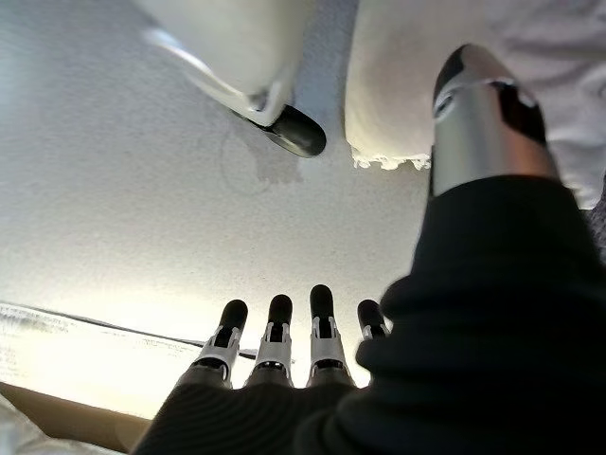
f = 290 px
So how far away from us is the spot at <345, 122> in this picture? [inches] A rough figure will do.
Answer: 21 in
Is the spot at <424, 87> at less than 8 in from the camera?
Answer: No
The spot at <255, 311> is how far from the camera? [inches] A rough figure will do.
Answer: 26 in
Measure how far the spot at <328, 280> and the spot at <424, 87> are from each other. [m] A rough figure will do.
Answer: 0.44 m
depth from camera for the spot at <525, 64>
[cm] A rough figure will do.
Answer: 22 cm
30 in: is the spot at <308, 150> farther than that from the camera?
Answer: No
